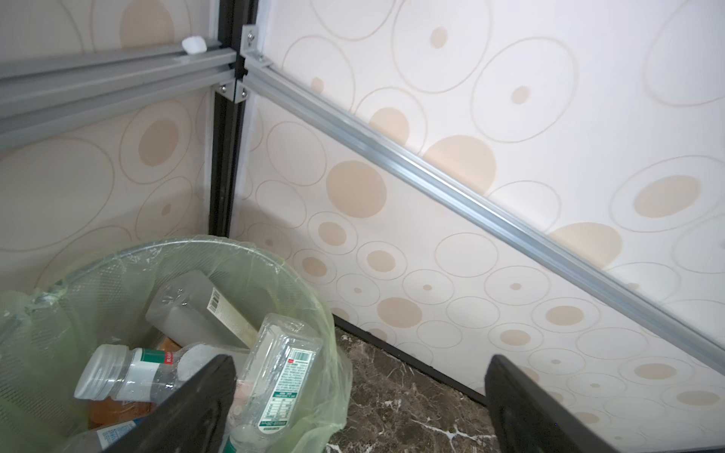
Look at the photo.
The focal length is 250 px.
Relative to the pale cap at 125,376, is steering to the left a move toward or away from it?
(A) away from
(B) toward
Answer: (B)
Coming at the green-and-white label at 282,373 from the same side as the pale cap at 125,376: is that the right or left in the camera image?
(A) right
(B) left
Answer: (B)
